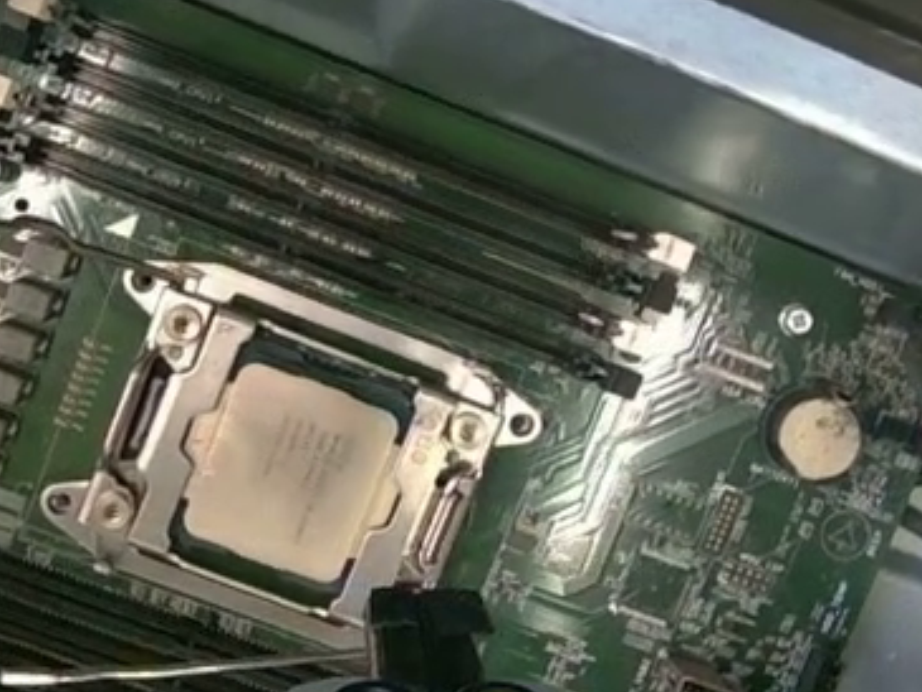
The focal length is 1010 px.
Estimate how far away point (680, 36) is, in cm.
8.4
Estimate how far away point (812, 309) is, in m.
0.241
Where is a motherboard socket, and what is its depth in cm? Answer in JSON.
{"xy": [284, 460], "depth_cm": 23.0}
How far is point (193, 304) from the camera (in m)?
0.231
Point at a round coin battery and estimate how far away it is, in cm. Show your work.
Position in the image: (817, 433)
Edges: (778, 396), (851, 469)
Size in pixels = sqrt((851 - 778)^2 + (469 - 396)^2) = 103 px
Actual size: about 2.4 cm
Distance from the camera = focal length * actual size / size in pixels = 1010 * 2.4 / 103 = 23.5 cm
